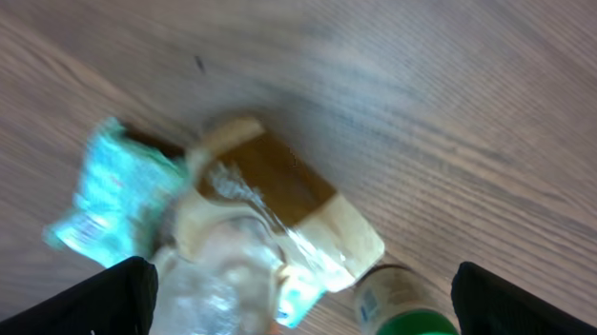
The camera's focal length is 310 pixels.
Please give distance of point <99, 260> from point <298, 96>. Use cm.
approx. 20.4 cm
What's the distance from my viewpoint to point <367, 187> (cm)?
approx. 26.7 cm
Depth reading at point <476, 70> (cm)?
approx. 25.0 cm
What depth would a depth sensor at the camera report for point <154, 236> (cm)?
approx. 24.6 cm
